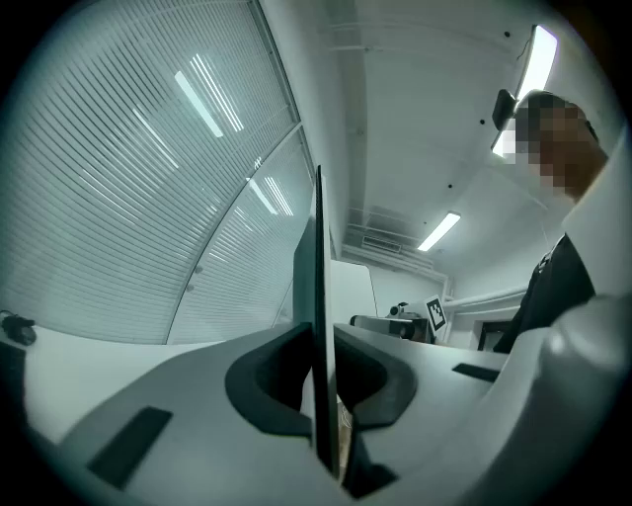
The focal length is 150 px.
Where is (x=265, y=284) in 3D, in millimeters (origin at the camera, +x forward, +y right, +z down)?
(1427, -509, 312)

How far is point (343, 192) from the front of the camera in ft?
9.98

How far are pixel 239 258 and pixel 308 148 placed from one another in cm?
129.1

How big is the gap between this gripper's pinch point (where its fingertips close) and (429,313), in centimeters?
22.2

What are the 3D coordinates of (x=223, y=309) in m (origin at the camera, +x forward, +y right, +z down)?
(0.956, -0.680, 0.419)

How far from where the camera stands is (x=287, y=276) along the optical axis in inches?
73.15

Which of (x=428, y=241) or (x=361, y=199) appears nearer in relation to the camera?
(x=428, y=241)

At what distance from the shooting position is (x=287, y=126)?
1.02m

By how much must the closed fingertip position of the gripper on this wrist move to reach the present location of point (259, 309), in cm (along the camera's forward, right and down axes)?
(132.3, -59.7, 53.7)

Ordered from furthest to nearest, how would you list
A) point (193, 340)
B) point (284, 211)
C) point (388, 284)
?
point (388, 284)
point (284, 211)
point (193, 340)

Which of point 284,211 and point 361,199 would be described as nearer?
point 284,211

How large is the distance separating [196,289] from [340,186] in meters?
2.80

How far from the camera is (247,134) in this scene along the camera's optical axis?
74.2 centimetres

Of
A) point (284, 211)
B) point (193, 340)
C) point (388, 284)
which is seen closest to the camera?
point (193, 340)

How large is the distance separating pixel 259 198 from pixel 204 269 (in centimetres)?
62.5

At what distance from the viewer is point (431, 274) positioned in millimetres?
4073

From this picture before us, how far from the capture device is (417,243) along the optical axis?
415.6 centimetres

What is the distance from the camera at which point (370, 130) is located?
6.727 feet

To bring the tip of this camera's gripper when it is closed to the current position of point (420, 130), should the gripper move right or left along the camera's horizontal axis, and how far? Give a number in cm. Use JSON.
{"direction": "right", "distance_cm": 164.0}

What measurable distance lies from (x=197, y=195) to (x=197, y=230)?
7.31 inches

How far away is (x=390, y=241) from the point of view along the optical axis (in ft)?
13.52

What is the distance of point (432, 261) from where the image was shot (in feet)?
13.55

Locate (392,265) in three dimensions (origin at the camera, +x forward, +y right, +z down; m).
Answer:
(4.754, 2.604, 0.425)

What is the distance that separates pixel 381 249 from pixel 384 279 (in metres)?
1.01

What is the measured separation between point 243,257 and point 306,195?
1.11 m

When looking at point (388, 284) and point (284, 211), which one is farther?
point (388, 284)

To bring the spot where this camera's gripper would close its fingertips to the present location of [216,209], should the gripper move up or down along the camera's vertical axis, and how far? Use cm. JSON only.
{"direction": "up", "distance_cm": 30.4}
